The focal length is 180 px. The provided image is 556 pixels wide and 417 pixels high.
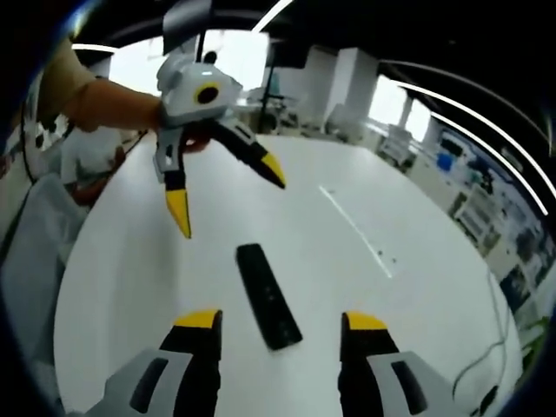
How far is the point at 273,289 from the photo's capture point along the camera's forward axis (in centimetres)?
21.5

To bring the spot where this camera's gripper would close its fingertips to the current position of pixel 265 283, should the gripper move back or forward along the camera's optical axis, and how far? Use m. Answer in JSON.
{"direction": "forward", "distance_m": 0.092}

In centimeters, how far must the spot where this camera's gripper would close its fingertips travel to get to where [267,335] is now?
8.6

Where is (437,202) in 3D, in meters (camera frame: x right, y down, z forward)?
(2.119, -0.266, 1.780)

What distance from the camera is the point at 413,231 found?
1.296 ft

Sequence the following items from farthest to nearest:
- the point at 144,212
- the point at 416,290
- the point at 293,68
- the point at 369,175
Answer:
the point at 293,68 > the point at 369,175 > the point at 144,212 > the point at 416,290

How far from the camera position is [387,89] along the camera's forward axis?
2821 millimetres

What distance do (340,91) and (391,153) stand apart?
74.99 inches

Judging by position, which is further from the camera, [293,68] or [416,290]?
[293,68]

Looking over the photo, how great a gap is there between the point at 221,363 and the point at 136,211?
12.15 inches

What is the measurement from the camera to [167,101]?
0.133m

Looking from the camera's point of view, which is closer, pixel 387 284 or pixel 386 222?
pixel 387 284

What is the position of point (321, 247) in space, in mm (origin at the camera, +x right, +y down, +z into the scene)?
(71, 41, 299)

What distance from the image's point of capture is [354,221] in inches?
14.72

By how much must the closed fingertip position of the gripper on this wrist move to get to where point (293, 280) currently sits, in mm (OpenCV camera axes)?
(8, 24, 116)

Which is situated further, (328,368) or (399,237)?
(399,237)

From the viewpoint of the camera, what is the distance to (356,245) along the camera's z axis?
31.7 cm

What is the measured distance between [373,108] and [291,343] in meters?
4.589

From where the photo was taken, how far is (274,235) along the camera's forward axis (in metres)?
0.302

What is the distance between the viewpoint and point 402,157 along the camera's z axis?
2207 mm

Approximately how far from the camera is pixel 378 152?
2.589 metres

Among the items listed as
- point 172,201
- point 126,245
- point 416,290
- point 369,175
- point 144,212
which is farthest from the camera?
point 369,175

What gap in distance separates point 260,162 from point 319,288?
183mm

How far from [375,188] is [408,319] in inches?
17.17

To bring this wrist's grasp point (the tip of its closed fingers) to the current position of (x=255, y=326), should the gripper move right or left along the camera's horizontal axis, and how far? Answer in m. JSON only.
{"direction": "left", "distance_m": 0.038}

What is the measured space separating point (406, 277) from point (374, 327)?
0.943ft

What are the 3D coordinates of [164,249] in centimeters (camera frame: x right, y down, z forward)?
(-17.3, 4.1, 23.8)
